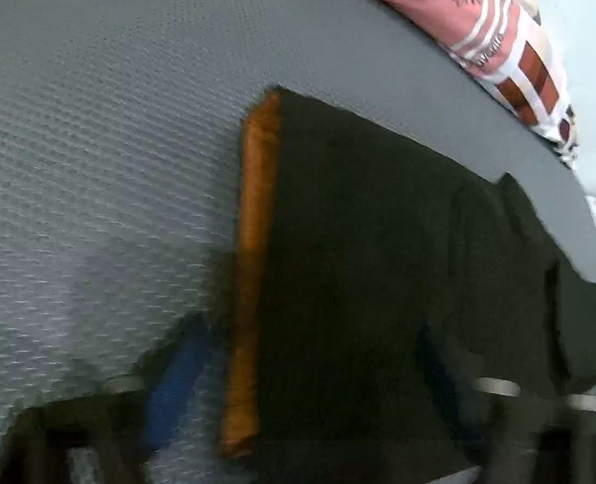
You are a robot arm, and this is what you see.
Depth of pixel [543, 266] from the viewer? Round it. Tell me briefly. Roughly 26 cm from the viewpoint.
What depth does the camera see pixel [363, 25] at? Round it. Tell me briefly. Roughly 29 cm from the viewpoint.
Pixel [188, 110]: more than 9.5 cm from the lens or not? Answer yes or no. Yes
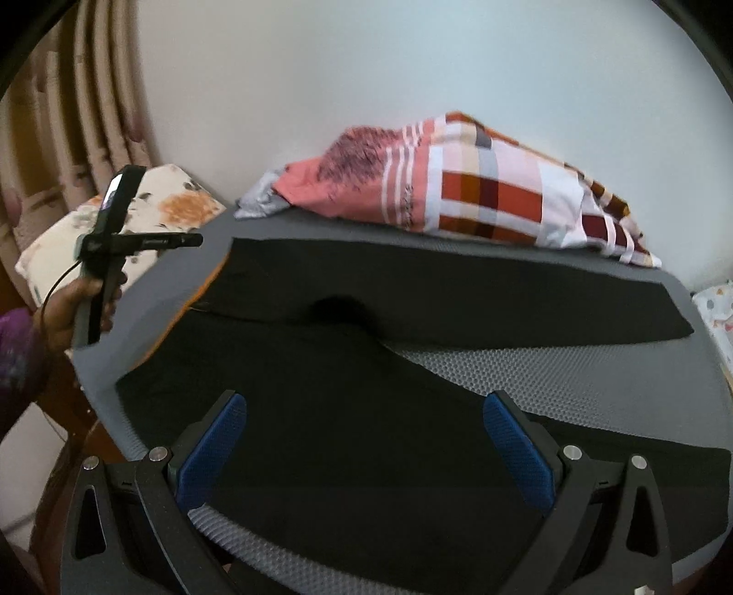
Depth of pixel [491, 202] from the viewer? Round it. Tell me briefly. Roughly 38 cm from the viewpoint.
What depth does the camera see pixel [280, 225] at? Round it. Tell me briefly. Roughly 55 cm from the viewpoint.
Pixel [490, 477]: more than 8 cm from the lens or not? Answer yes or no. Yes
